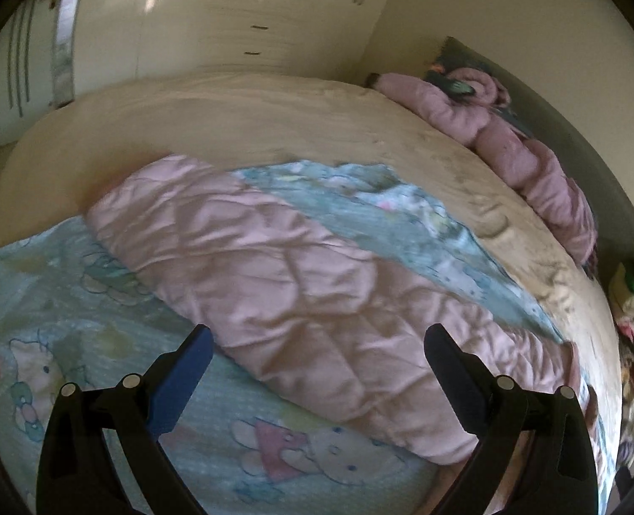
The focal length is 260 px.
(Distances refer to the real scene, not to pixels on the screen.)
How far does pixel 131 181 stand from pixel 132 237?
0.262ft

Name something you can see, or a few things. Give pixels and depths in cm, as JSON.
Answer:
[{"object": "sleeve", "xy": [276, 283], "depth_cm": 19.6}, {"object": "light-blue cartoon-print sheet", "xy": [107, 325], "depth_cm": 15.0}]

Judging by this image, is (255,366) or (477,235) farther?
(477,235)

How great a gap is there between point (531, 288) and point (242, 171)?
0.604 meters

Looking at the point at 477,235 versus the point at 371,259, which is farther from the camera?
the point at 477,235

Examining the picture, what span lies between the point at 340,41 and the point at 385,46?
43.5cm

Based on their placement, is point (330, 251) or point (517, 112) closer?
point (330, 251)

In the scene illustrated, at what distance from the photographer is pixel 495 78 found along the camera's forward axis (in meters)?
0.900

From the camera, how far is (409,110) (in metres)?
1.034

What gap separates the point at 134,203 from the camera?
0.204 m

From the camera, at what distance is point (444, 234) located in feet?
1.310

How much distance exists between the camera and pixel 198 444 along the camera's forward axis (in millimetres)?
126

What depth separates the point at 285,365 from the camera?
16.1 centimetres

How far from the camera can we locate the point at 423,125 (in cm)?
94.6

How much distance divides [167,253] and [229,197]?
0.277 feet

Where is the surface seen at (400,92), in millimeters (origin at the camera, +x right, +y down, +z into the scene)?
(398, -786, 1007)

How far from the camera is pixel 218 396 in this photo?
0.154 meters

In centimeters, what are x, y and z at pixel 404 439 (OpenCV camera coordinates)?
(6.0, 12.5, 13.8)
